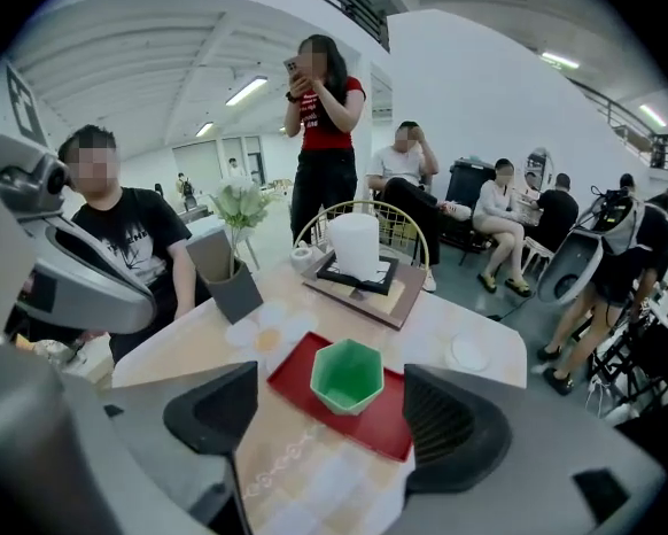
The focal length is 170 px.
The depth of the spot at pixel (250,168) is 4.73 meters.
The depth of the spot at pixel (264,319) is 0.31 meters.
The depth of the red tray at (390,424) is 0.16 meters.
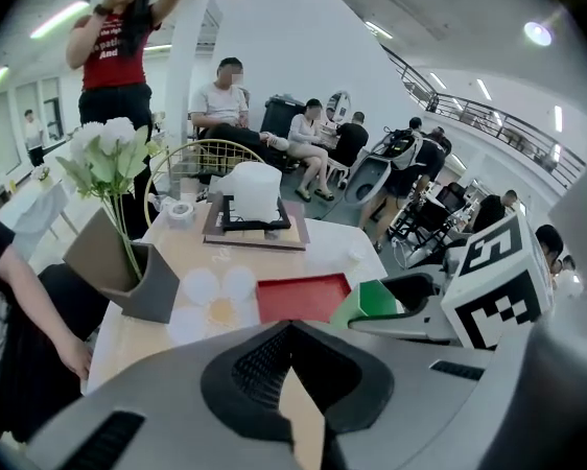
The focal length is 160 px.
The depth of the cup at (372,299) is 0.20 meters.
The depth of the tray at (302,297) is 0.28 meters.
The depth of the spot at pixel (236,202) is 0.31 meters.
